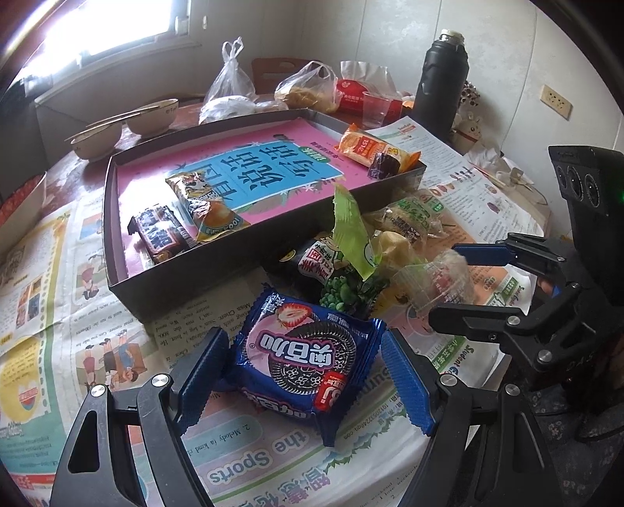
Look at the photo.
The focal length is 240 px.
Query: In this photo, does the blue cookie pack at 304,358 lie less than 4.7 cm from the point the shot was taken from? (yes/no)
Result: no
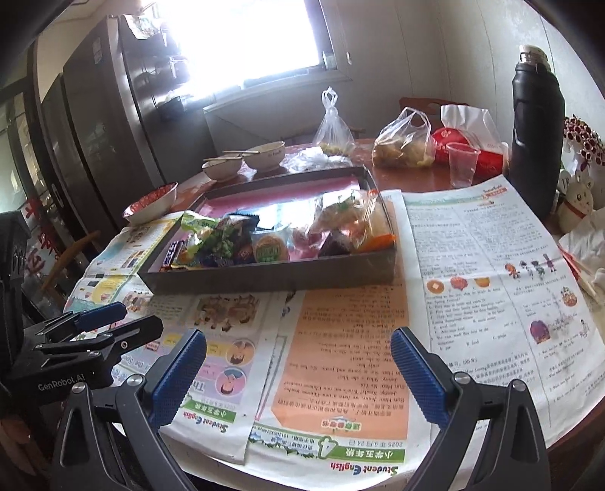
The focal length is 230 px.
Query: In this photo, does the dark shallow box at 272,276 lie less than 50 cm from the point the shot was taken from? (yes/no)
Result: yes
